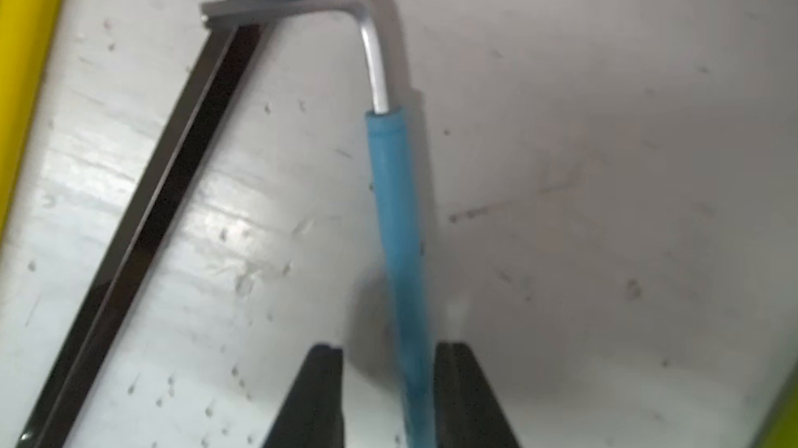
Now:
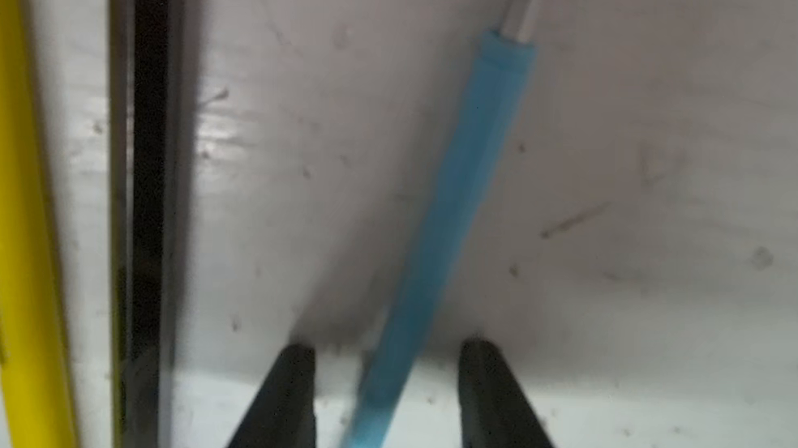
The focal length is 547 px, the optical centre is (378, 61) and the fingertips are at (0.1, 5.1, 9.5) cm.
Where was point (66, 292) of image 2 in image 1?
[25, 167]
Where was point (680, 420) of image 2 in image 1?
out of view
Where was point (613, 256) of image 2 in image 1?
[508, 256]
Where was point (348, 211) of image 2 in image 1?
[296, 155]
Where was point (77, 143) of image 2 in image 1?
[84, 33]
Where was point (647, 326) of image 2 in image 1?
[531, 336]
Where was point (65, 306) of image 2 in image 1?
[19, 181]
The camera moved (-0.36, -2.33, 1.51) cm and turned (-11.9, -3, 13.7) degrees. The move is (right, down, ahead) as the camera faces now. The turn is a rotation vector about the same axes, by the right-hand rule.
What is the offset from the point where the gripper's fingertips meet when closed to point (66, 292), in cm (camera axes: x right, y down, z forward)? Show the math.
Match in image 1: (25, 167)
Lens distortion: small
With the camera's turn undone = (25, 167) rotated by (11.9, 3, -13.7) degrees = (94, 124)
Parallax in y = 124 − 292 = -168 px
Pixels from centre = 124 − 61 = 63 px
Depth = (focal length × move down − pixels from centre × move ahead) ÷ parallax = (547 × (-2.33) − 63 × 1.51) ÷ (-168) = (-1274.51 − 95.13) ÷ (-168) = -1369.64 ÷ (-168) = 8.2 cm
Right of the camera ≈ -4.7 cm
Down from the camera ≈ 3.2 cm
From the fingertips = (right, down, depth) − fingertips = (-4.7, 3.2, 8.2) − (0.1, 5.1, 9.5) = (-4.8, -1.9, -1.3) cm
Is that point where the fingertips would close? no
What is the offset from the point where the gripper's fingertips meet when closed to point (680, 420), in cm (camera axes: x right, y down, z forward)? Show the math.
Match in image 1: out of view, so can't triangulate
Depth by eye ≈ 9.7 cm
Right of the camera ≈ 5.4 cm
Down from the camera ≈ 6.0 cm
From the fingertips = (right, down, depth) − fingertips = (5.4, 6.0, 9.7) − (0.1, 5.1, 9.5) = (5.3, 0.9, 0.2) cm
Is that point where the fingertips would close? no
